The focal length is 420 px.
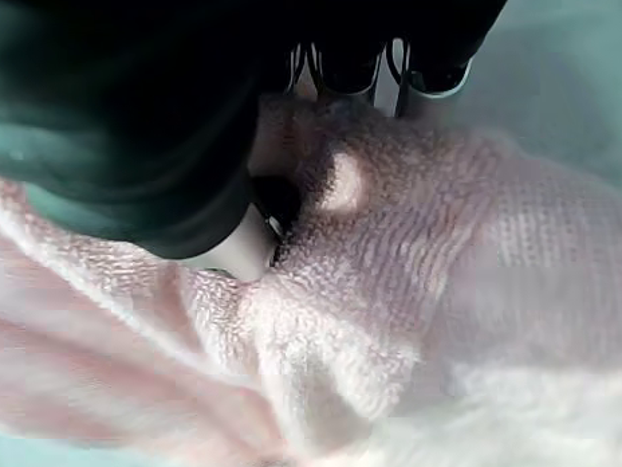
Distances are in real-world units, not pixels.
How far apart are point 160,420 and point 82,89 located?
13.7 cm

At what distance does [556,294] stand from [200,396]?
0.119 metres

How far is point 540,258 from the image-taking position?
0.379ft

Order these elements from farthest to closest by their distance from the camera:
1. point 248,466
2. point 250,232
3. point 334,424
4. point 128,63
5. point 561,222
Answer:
point 248,466, point 334,424, point 561,222, point 250,232, point 128,63

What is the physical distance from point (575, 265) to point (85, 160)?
0.121 m

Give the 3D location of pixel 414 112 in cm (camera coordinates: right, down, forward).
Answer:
(2.6, -3.0, 10.8)

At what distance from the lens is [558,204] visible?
0.107 meters

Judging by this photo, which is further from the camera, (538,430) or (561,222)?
(538,430)

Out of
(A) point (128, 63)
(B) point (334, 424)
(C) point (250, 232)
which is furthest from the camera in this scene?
(B) point (334, 424)

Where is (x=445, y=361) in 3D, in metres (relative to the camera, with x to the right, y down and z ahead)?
(0.038, 0.037, 0.119)

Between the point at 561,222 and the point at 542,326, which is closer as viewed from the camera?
the point at 561,222

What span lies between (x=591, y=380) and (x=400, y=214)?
0.342 ft

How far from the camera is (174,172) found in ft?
0.196

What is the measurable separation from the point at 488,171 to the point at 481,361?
57 mm

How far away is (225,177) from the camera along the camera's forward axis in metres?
0.069

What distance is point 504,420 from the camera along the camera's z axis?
0.458 feet

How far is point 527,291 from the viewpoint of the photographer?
12.5 cm

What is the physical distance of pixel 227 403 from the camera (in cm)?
14.1

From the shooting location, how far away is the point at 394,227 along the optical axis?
0.365 feet

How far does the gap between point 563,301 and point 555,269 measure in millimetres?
16

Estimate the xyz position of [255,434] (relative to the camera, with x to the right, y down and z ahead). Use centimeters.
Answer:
(-2.0, 7.4, 15.0)

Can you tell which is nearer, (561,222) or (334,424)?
(561,222)

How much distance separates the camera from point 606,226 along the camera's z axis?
11.0 centimetres
